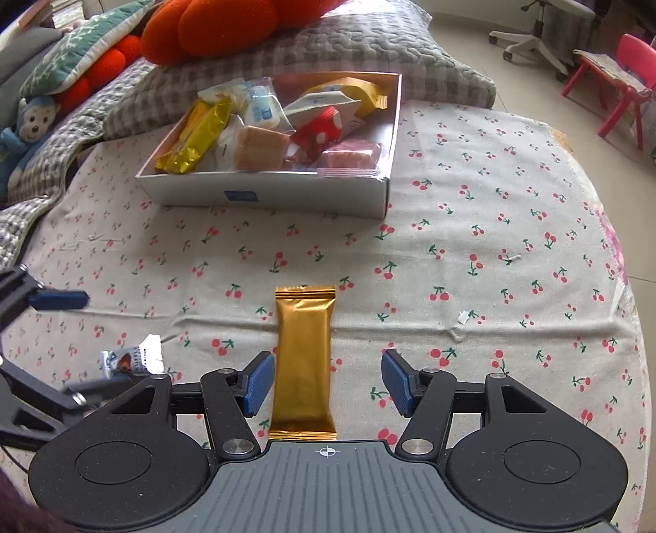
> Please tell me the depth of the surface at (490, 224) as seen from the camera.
0.230 meters
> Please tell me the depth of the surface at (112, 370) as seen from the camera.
0.193 meters
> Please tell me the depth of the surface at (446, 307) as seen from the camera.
0.202 meters
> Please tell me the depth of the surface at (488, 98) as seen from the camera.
0.318 meters
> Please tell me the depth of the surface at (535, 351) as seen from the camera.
0.177 meters
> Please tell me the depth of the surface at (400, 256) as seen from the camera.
0.226 meters
